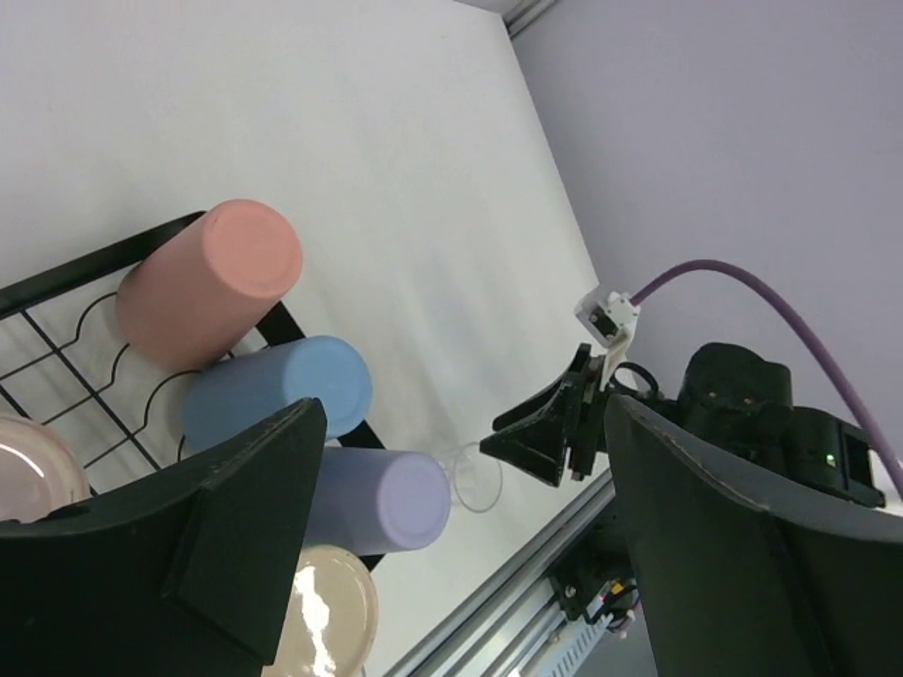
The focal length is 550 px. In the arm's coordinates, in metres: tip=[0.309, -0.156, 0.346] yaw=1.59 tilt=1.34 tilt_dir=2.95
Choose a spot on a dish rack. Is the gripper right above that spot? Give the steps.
Dish rack: at (74, 377)
Where the gripper would land: (146, 502)
Error right in the image ≈ -0.063 m
Error up in the image ≈ 0.072 m
Image right, in the arm's axes = (cos(yaw), sin(yaw)) = (cos(1.59), sin(1.59)) = (-0.019, 1.000)
Image up, in the arm's axes = (-sin(yaw), cos(yaw)) = (-1.000, -0.019)
Move = error right · image right + error up · image up = -0.063 · (-0.019, 1.000) + 0.072 · (-1.000, -0.019) = (-0.071, -0.064) m
Goal = tip + move = (0.309, -0.156) + (-0.071, -0.064) = (0.238, -0.220) m
Length of the move = √((-0.071)² + (-0.064)²) = 0.096 m
Lined up (within 0.02 m)? 0.096 ≥ 0.02, so no
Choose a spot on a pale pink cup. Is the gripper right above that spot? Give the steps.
Pale pink cup: at (208, 285)
Where the gripper would land: (146, 502)
Error right in the image ≈ -0.024 m, ignoring height (the point only appears right of the landing spot because of the viewpoint)
Error up in the image ≈ 0.103 m
Image right, in the arm's axes = (cos(yaw), sin(yaw)) = (cos(1.59), sin(1.59)) = (-0.019, 1.000)
Image up, in the arm's axes = (-sin(yaw), cos(yaw)) = (-1.000, -0.019)
Move = error right · image right + error up · image up = -0.024 · (-0.019, 1.000) + 0.103 · (-1.000, -0.019) = (-0.103, -0.026) m
Goal = tip + move = (0.309, -0.156) + (-0.103, -0.026) = (0.206, -0.182) m
Length of the move = √((-0.103)² + (-0.026)²) = 0.106 m
Lined up (within 0.02 m)? 0.106 ≥ 0.02, so no
